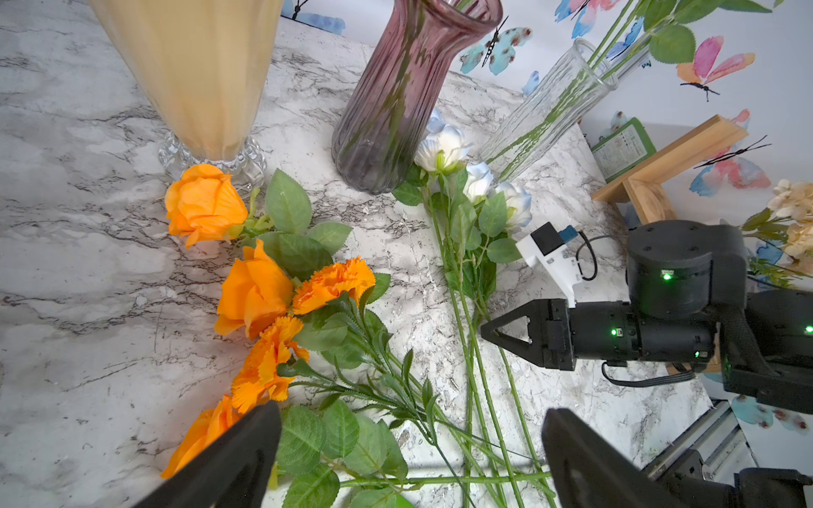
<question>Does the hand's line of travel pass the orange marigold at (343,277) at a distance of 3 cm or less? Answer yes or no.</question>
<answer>No</answer>
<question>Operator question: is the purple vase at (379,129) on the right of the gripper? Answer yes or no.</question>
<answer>No</answer>
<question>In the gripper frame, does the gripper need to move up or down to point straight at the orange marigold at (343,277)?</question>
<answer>Down</answer>
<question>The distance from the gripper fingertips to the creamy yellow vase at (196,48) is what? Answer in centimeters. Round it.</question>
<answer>21 cm</answer>
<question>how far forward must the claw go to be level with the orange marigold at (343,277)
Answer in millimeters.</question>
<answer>145 mm</answer>
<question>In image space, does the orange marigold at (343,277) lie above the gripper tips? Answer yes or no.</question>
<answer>Yes</answer>
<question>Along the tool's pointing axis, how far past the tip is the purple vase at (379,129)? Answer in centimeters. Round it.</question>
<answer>26 cm</answer>
